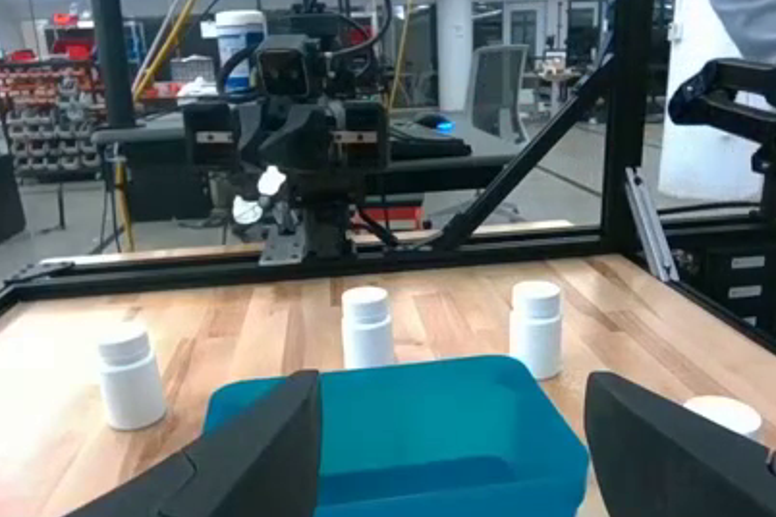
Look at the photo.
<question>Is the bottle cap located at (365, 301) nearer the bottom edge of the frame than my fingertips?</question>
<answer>no</answer>
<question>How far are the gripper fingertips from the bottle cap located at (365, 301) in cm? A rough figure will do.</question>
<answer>about 44 cm</answer>
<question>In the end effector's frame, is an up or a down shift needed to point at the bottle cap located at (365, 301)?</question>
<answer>down</answer>
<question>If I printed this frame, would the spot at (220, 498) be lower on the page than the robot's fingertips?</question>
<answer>yes</answer>
